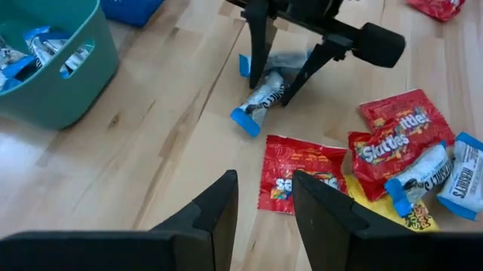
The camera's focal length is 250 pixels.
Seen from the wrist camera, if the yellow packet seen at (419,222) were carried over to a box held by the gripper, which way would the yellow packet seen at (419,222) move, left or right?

left

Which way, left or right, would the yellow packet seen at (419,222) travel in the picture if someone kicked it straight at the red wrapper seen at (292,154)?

left

